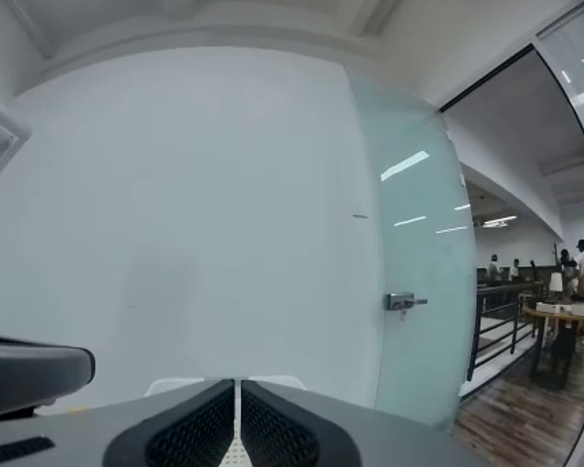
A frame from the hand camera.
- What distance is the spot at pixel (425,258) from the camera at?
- about 108.4 centimeters
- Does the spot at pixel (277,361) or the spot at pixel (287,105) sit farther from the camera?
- the spot at pixel (287,105)
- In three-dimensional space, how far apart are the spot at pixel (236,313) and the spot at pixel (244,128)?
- about 84.9 centimeters
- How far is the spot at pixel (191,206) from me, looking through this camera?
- about 79.8 centimeters
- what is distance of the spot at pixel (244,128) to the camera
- about 95.0 centimeters
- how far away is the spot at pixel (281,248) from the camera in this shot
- about 88.3 centimeters
